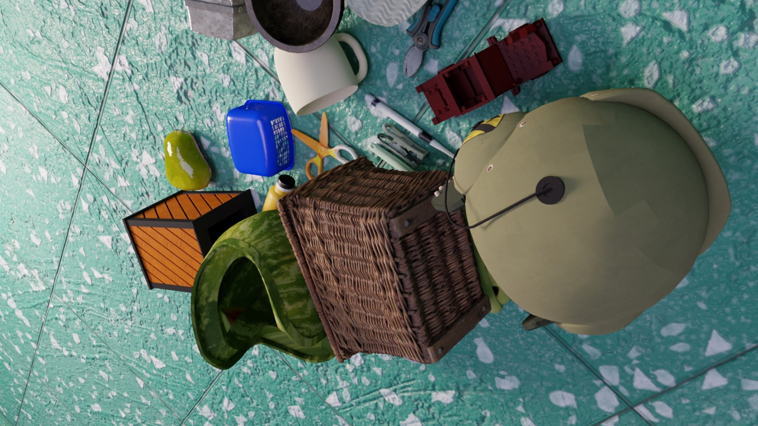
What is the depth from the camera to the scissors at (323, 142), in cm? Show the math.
Opposite edges: (323, 112), (346, 162)
Actual size across the line of sight ≈ 8.5 cm
Size in pixels = sqrt((346 - 323)^2 + (162 - 112)^2) = 55 px
Focal length ≈ 540 px
Depth = focal length * actual size / size in pixels = 540 * 8.5 / 55 = 83.5 cm
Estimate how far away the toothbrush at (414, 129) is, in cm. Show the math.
Opposite edges: (364, 96), (454, 154)
Actual size across the line of sight ≈ 14.6 cm
Size in pixels = sqrt((454 - 364)^2 + (154 - 96)^2) = 107 px
Depth = focal length * actual size / size in pixels = 540 * 14.6 / 107 = 73.7 cm
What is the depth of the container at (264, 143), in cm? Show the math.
Opposite edges: (261, 100), (261, 176)
Actual size across the line of sight ≈ 12.0 cm
Size in pixels = 176 - 100 = 76 px
Depth = focal length * actual size / size in pixels = 540 * 12.0 / 76 = 85.3 cm
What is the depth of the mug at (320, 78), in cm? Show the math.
Opposite edges: (279, 82), (367, 61)
Actual size across the line of sight ≈ 12.1 cm
Size in pixels = sqrt((367 - 279)^2 + (82 - 61)^2) = 90 px
Depth = focal length * actual size / size in pixels = 540 * 12.1 / 90 = 72.6 cm
